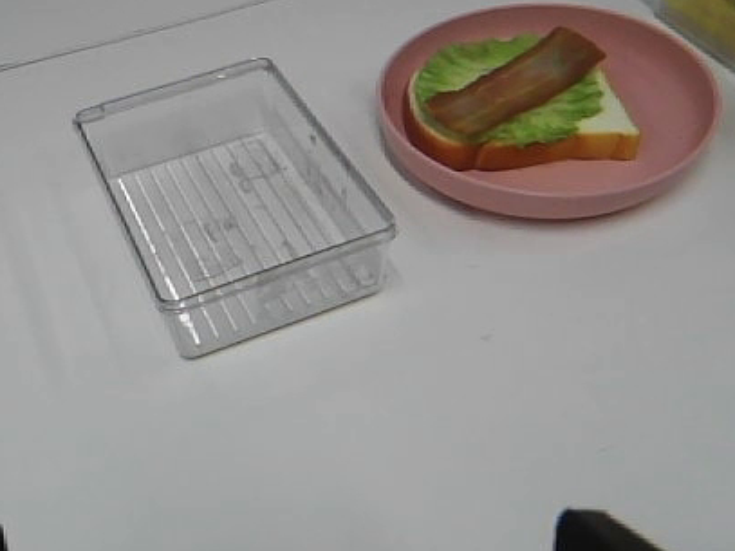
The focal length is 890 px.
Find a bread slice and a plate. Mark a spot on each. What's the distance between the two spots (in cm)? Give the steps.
Bread slice: pixel (605, 136), depth ≈ 54.5 cm
Plate: pixel (661, 78), depth ≈ 58.9 cm
Offset in the image plane ≈ 7.1 cm
Depth offset = 58.9 - 54.5 = 4.4 cm
Total distance = √(offset in the image plane² + depth offset²) = √(7.1² + 4.4²) = 8.4 cm
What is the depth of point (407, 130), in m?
0.580
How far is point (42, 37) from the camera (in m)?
0.714
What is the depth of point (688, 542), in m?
0.389
